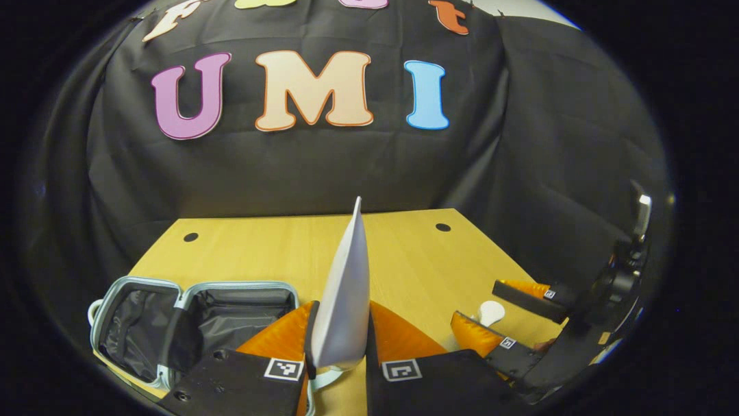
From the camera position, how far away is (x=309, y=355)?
0.074 metres

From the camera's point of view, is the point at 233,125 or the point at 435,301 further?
the point at 233,125

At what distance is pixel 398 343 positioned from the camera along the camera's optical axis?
0.086 m

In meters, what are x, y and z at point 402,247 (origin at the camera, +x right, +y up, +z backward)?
(0.089, -0.119, -0.568)

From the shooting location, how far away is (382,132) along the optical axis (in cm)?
63.6

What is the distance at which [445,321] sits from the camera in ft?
1.138

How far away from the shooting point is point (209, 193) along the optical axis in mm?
572

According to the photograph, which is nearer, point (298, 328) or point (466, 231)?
point (298, 328)

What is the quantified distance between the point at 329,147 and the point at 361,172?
13.9cm

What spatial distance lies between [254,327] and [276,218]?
44.9 centimetres

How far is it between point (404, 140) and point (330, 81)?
306 millimetres

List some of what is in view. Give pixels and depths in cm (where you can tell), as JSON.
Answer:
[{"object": "small pale blue hard-shell suitcase", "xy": [133, 304]}, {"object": "white pump-top bottle", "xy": [490, 312]}, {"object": "light wooden table", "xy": [406, 256], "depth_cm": 53.3}]

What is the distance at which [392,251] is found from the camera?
550 mm

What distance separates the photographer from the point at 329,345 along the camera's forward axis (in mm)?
79

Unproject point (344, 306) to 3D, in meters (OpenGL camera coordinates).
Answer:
(-0.010, -0.051, -0.090)

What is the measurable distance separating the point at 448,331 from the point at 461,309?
0.066 m

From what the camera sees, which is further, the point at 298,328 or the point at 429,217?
the point at 429,217

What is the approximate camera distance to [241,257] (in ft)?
1.554
